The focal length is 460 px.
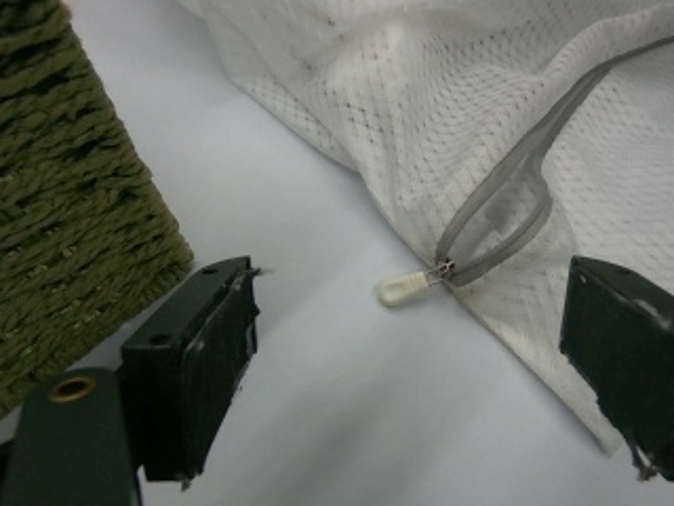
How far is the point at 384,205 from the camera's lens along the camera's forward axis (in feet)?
0.66

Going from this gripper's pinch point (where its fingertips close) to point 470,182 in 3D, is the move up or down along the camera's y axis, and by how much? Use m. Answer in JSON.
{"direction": "up", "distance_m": 0.036}

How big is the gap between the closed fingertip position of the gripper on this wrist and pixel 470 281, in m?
0.07

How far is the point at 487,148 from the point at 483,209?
28mm

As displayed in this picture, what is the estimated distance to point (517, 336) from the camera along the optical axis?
0.17 m

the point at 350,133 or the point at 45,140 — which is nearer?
the point at 45,140

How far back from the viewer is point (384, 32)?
0.737 ft

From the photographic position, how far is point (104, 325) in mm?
168

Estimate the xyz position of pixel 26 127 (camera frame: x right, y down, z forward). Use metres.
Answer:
(-0.069, -0.028, 0.107)

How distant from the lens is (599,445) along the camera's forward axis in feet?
0.49

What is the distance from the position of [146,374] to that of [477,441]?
4.82 inches

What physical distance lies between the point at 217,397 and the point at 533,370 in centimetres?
12.5

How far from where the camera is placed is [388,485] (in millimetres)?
145

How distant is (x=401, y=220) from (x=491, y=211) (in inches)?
1.67

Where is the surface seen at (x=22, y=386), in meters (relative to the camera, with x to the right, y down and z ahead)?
(-0.102, 0.043, 0.156)

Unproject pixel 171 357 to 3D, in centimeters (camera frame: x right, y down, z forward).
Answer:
(-2.4, 1.5, 6.8)

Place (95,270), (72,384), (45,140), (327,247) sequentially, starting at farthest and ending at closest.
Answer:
(327,247), (95,270), (45,140), (72,384)

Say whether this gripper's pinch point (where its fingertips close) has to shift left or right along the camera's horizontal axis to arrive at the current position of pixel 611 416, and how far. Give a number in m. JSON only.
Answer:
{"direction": "right", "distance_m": 0.032}

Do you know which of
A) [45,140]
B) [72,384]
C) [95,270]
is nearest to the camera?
[72,384]

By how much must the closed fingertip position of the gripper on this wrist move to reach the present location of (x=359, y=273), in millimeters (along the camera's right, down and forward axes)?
(-9, 1, 78)

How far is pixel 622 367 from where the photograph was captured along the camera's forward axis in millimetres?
77

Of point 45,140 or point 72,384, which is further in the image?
point 45,140

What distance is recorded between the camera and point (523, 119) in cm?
20.6

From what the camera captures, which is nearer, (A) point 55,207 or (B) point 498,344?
(A) point 55,207

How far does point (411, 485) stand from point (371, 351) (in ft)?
0.16

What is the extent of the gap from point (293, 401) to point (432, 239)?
0.08m

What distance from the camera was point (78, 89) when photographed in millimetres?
109
